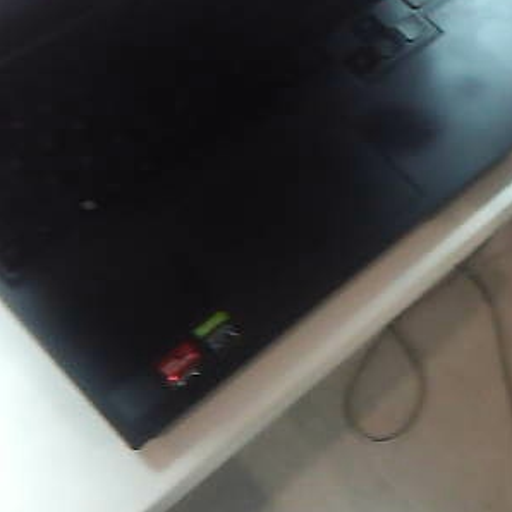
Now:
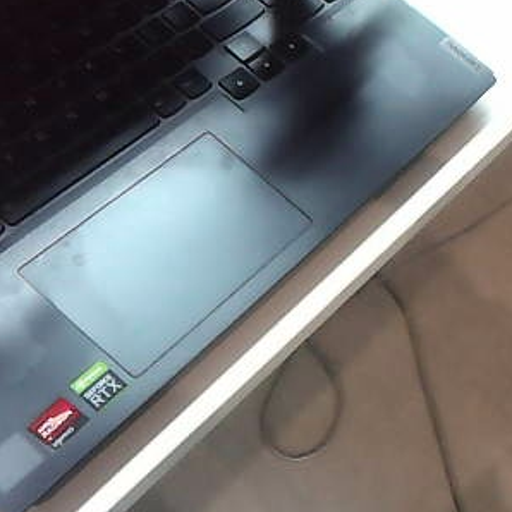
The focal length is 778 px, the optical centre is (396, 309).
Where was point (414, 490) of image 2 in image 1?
[492, 481]
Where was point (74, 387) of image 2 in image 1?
[196, 332]
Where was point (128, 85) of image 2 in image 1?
[256, 58]
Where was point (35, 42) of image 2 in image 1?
[175, 16]
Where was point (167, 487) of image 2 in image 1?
[254, 458]
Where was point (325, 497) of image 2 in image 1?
[404, 481]
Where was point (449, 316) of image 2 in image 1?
out of view
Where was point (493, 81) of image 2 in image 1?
out of view
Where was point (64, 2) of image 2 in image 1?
out of view
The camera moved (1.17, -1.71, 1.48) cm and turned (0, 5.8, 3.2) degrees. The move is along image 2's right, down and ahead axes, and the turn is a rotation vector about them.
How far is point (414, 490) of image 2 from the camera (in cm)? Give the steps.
Same point in image 1: (492, 481)
Lens distortion: small
Without the rotation = (492, 481) rotated by (0, -5.8, -3.2) degrees = (422, 476)
Shift in y = 476 - 490 = -14 px
Pixels from centre = 476 - 309 = 167 px
Depth = (focal length × move down - pixels from centre × move ahead) / shift = (778 × (-1.71) - 167 × 1.48) / (-14) = (-1330.38 - 247.16) / (-14) = -1577.54 / (-14) = 112.7 cm
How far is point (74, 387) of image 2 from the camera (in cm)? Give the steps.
Same point in image 1: (196, 332)
Lens distortion: small
Without the rotation = (196, 332) rotated by (0, -5.8, -3.2) degrees = (111, 346)
Shift in y = 346 - 387 = -41 px
Pixels from centre = 346 - 309 = 37 px
Depth = (focal length × move down - pixels from centre × move ahead) / shift = (778 × (-1.71) - 37 × 1.48) / (-41) = (-1330.38 - 54.76) / (-41) = -1385.14 / (-41) = 33.8 cm
